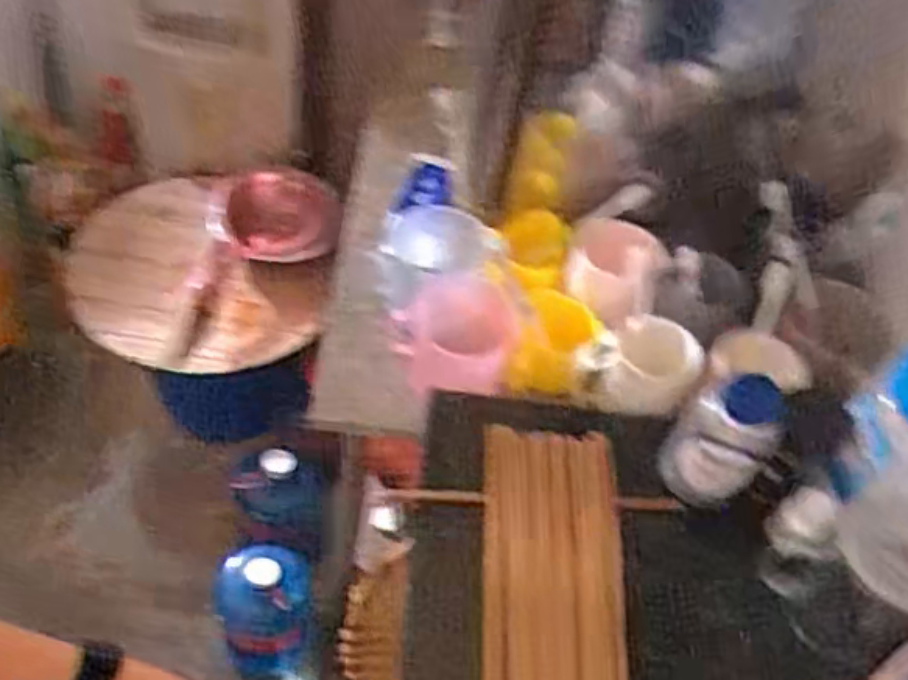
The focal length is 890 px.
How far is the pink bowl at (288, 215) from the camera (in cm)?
142.8
